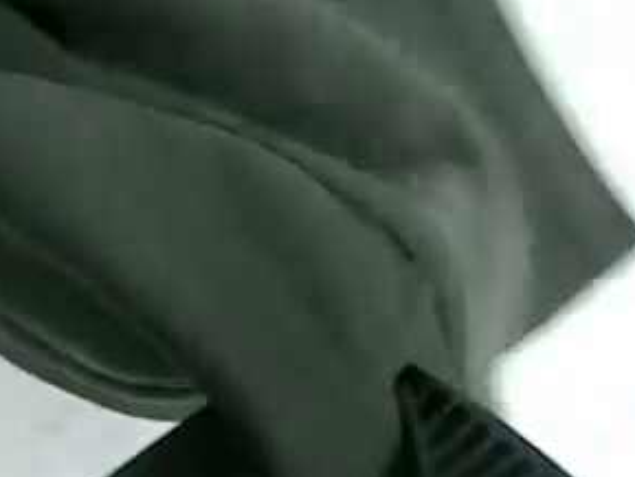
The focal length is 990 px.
Q1. Based on this photo, what's the distance between the surface at column 541, row 387 and the surface at column 277, row 436?
A1. 0.166 m

Q2. Is the surface at column 277, row 436 further away from the camera than the surface at column 611, row 7?
A2. nope

Q3. please estimate depth for the surface at column 605, row 23
A3. 0.284 m

Q4. Less than 0.1 m between the lens and the surface at column 594, row 423?
A4. nope

